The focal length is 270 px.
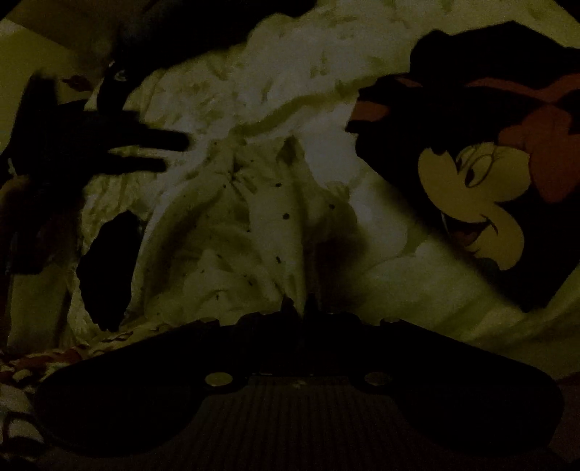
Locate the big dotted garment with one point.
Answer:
(253,224)

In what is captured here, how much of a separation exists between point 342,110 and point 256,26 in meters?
0.343

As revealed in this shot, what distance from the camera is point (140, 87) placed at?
566mm

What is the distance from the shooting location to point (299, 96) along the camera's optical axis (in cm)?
30.1

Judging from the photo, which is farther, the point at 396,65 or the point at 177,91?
the point at 177,91

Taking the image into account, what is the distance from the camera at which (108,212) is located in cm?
63.5

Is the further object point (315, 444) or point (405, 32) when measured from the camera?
point (405, 32)

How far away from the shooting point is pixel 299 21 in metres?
0.334

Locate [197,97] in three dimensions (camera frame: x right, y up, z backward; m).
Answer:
(-0.187, 0.270, -0.445)

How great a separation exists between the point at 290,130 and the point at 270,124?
0.035m

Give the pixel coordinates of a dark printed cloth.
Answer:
(489, 173)

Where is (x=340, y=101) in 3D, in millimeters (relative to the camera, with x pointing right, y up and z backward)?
(55, 158, -281)

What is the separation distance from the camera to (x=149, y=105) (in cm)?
54.2

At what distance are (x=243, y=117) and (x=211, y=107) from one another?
10.6 centimetres

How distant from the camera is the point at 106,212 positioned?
0.639m

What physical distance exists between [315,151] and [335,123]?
0.041 metres

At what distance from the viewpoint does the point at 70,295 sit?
735mm

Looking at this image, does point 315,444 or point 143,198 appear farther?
point 143,198

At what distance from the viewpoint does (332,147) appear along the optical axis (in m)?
0.264
